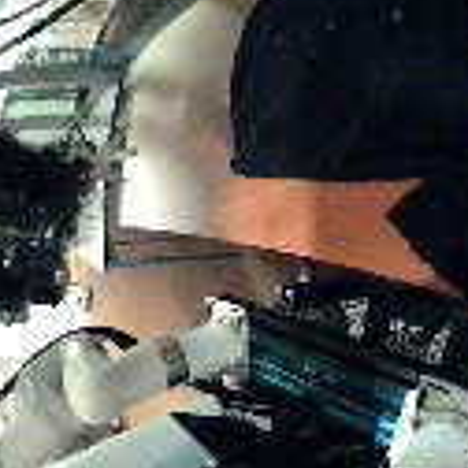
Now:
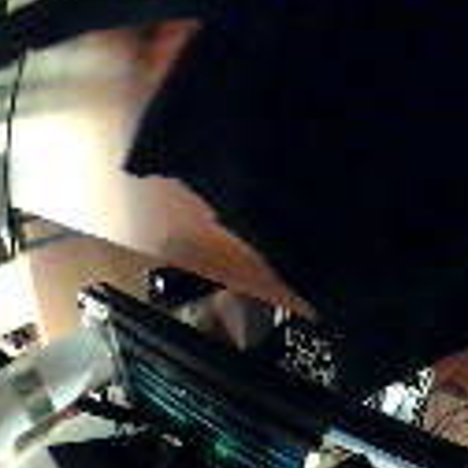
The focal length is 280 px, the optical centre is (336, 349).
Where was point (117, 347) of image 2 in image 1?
[245, 335]
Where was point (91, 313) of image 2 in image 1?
[220, 313]
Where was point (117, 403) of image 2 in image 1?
[230, 388]
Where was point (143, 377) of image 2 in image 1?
[261, 362]
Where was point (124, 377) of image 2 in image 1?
[245, 363]
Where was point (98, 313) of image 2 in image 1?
[230, 312]
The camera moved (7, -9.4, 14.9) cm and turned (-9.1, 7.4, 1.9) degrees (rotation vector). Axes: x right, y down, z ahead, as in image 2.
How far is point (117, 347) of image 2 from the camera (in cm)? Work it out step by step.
Same point in image 1: (245, 335)
Lens distortion: too large to triangulate
Depth by eye ≈ 34.4 cm
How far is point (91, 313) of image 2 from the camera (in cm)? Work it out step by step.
Same point in image 1: (220, 313)
Lens distortion: too large to triangulate
Depth by eye ≈ 35.1 cm
